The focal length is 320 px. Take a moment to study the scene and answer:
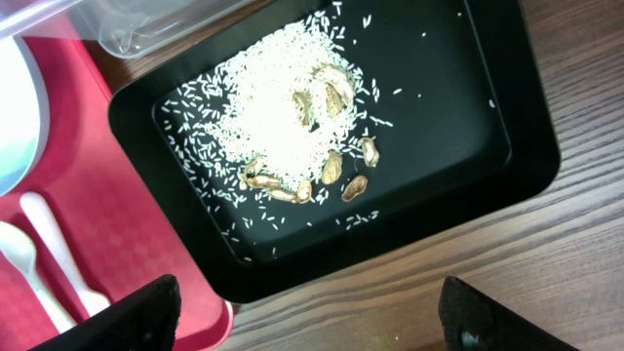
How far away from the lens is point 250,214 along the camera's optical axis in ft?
0.887

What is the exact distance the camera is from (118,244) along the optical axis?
0.944 feet

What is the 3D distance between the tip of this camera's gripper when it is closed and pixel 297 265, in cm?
17.9

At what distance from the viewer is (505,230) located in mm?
262

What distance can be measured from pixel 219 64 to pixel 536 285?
1.062 ft

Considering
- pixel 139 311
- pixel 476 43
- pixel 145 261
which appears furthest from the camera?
pixel 145 261

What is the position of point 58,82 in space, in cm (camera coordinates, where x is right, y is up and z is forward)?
(-19.8, 7.3, 24.8)

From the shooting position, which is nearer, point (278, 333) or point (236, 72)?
point (236, 72)

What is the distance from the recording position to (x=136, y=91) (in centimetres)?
21.8

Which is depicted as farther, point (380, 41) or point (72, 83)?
point (72, 83)

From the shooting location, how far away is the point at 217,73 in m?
0.238

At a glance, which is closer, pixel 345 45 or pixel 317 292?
pixel 345 45

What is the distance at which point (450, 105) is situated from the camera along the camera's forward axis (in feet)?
0.769

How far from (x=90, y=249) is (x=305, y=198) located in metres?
0.209

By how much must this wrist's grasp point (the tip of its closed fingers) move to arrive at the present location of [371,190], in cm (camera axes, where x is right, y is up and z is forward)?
(5.1, 2.2, 16.2)

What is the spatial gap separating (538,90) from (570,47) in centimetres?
6.2

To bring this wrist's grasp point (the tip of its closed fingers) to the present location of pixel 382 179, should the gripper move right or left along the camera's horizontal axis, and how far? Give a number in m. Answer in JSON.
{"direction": "right", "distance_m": 0.059}

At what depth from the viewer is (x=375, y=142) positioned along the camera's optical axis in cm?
24.5

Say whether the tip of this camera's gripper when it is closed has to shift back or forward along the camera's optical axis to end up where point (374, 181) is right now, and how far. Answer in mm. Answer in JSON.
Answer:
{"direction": "forward", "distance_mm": 160}

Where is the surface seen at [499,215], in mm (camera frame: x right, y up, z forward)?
(157, -34, 259)

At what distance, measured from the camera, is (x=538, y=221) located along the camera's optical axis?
258 mm

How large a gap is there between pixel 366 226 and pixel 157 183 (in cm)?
16.8

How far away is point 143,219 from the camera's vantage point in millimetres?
279

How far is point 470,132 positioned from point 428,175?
0.148 ft

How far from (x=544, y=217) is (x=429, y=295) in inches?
4.55

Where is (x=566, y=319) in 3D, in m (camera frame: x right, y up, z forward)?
(0.233, -0.131, 0.283)

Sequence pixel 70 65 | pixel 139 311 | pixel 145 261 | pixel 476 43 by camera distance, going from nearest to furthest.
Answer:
pixel 139 311 → pixel 476 43 → pixel 70 65 → pixel 145 261
